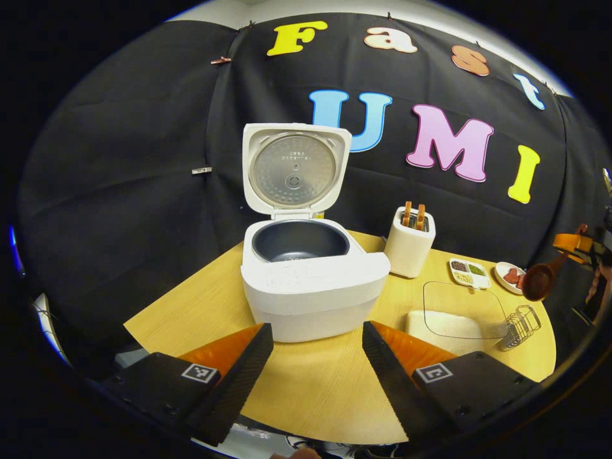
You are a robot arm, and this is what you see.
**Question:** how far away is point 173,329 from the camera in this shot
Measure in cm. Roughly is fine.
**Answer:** 31

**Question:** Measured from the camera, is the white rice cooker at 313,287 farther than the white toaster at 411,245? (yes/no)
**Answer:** No.

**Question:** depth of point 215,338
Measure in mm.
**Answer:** 318

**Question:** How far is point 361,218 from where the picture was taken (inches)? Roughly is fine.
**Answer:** 31

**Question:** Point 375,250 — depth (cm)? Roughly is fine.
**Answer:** 67

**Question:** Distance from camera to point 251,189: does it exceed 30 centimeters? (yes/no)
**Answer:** Yes.

